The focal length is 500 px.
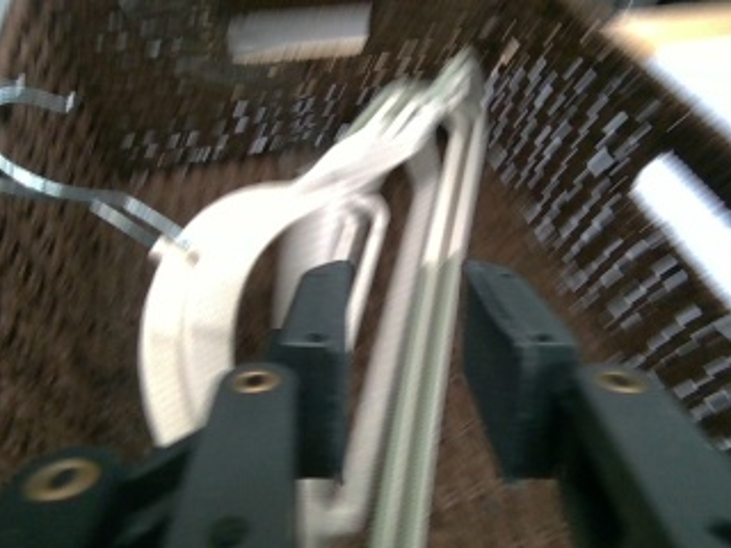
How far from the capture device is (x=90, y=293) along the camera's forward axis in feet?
0.760

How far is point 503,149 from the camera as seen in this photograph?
0.325 m

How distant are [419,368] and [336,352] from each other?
17.6 centimetres

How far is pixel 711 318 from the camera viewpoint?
0.206 m

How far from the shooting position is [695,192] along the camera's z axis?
0.666ft

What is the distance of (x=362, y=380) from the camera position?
244 mm

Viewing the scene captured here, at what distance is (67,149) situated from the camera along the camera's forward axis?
0.732 feet

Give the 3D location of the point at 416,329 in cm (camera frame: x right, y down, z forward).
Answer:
(2.7, 2.9, 26.0)

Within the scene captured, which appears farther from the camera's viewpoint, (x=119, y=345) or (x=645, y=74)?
(x=119, y=345)

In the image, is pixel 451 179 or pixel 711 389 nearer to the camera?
pixel 711 389

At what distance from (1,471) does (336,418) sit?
0.108 metres

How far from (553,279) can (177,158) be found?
23.7cm

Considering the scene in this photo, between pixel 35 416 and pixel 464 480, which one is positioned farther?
pixel 464 480

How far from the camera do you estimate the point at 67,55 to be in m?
0.230

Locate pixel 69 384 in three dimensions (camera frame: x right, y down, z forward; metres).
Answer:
(-0.113, 0.042, 0.186)

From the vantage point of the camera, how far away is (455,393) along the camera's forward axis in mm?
243

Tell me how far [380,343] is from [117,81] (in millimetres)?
195
